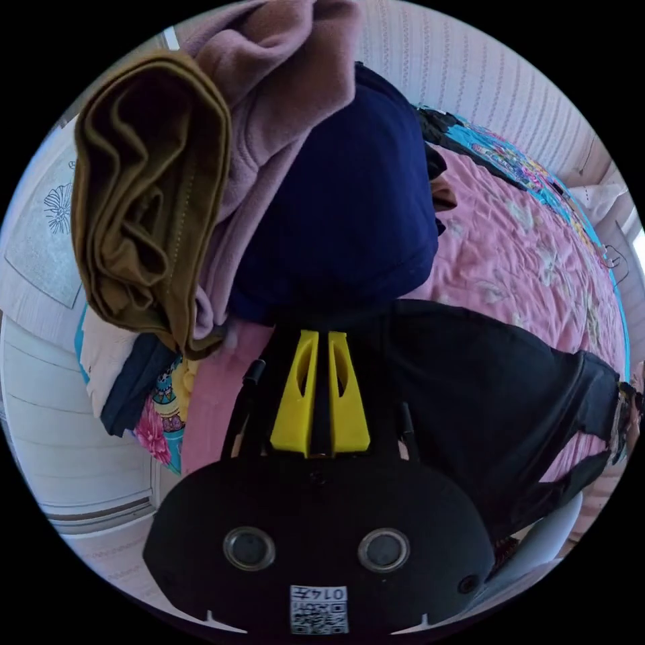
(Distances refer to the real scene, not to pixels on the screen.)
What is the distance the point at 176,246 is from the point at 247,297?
0.085 meters

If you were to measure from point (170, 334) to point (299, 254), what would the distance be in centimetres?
13.9

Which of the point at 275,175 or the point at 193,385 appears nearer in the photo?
the point at 275,175

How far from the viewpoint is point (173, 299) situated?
91 mm

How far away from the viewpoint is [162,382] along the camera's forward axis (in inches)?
8.23

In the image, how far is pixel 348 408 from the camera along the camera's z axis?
0.072 metres

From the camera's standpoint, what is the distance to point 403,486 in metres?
0.042

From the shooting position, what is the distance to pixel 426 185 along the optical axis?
0.125 m

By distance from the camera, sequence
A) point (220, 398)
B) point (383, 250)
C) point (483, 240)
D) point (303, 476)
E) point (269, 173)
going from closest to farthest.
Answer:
point (303, 476) < point (269, 173) < point (383, 250) < point (220, 398) < point (483, 240)

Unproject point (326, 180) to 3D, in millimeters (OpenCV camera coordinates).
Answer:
(1, -89, 94)

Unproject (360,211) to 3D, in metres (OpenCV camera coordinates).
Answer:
(0.021, -0.071, 0.102)

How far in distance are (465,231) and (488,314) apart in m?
0.149

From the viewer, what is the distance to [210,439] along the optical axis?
0.174m

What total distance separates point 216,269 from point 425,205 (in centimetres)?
16.7

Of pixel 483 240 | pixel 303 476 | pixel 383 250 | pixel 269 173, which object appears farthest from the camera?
pixel 483 240

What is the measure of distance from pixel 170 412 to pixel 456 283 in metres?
0.430

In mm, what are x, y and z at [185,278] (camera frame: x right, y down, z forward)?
(-74, -27, 82)

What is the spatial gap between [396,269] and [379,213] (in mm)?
38

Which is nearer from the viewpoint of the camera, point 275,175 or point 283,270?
point 275,175

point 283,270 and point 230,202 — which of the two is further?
point 283,270

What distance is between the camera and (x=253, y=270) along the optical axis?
0.128 m

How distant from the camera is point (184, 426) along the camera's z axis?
0.613 feet

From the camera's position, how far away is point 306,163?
0.088 metres
